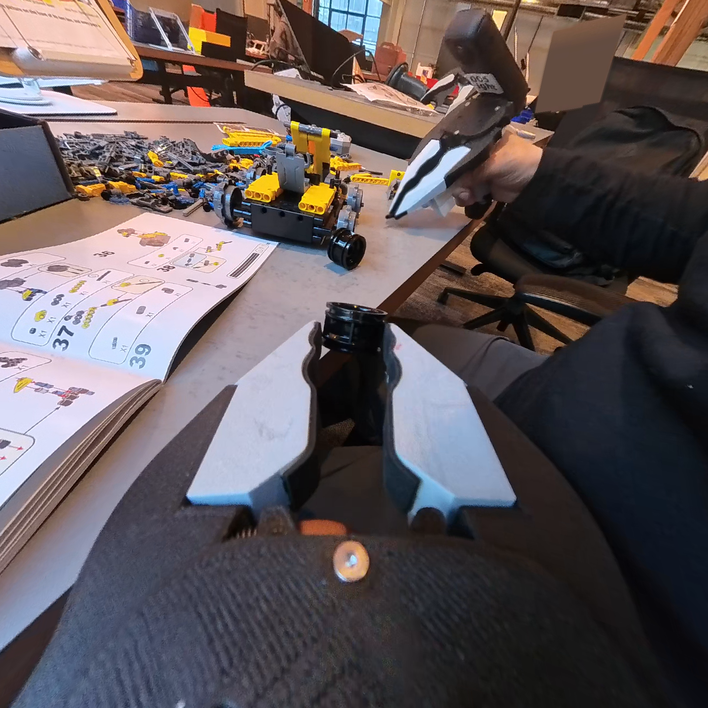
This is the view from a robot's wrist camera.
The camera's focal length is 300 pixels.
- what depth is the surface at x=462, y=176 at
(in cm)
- Roughly 35.7 centimeters
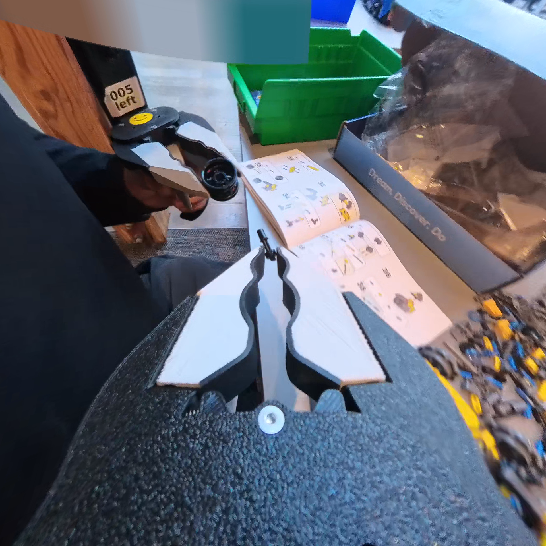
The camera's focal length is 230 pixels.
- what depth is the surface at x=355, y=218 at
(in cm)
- Roughly 33.9 centimeters
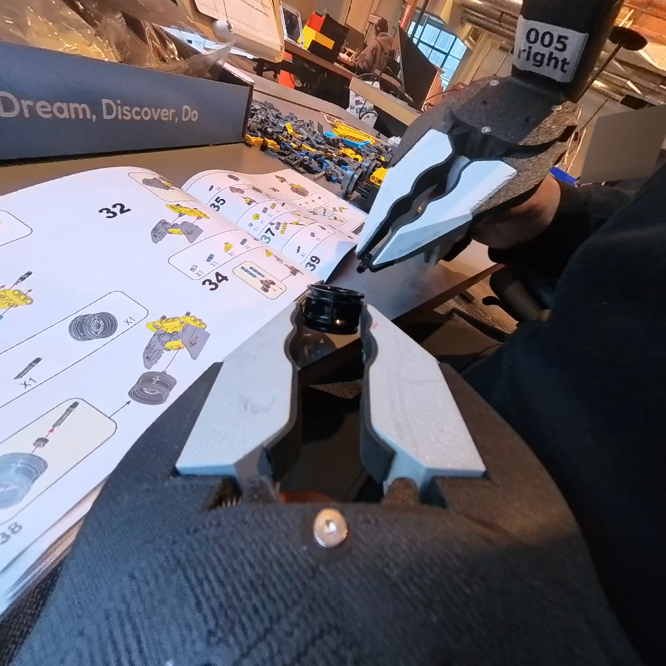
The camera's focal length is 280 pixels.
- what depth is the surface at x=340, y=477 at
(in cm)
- Roughly 22.2 centimeters
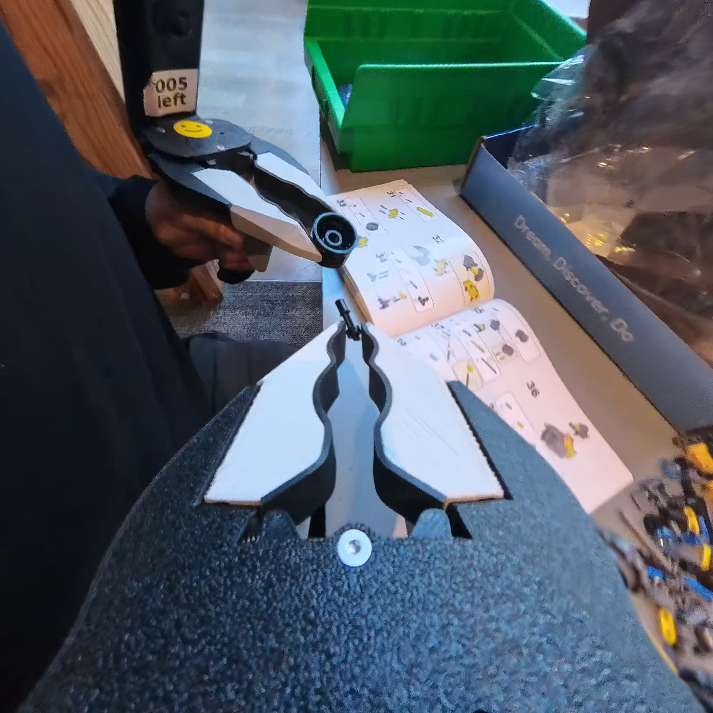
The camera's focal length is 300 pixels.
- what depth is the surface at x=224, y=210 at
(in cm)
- Roughly 19.2 centimeters
